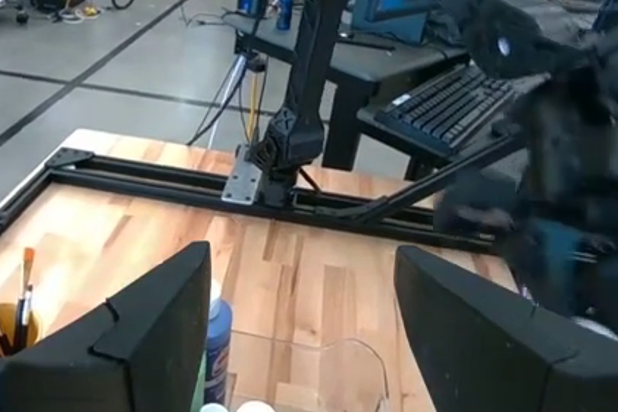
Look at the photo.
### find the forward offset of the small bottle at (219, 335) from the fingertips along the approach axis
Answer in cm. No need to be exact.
about 22 centimeters

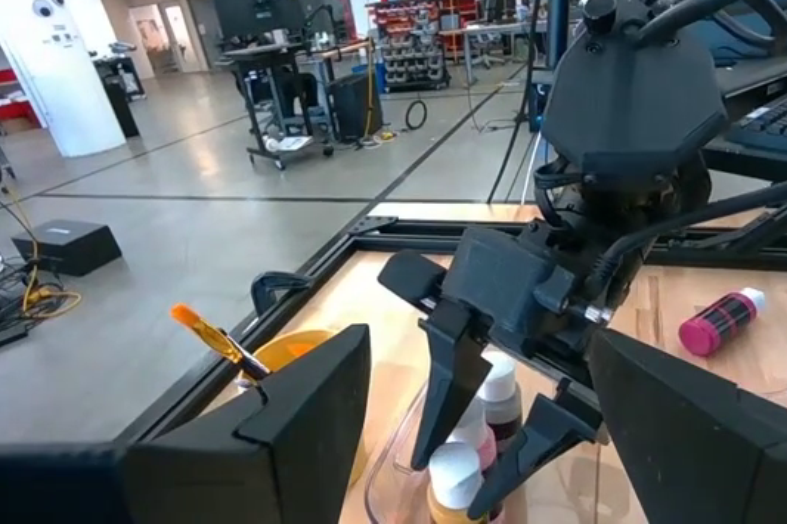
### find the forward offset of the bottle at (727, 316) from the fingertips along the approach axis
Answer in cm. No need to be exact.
about 30 centimeters

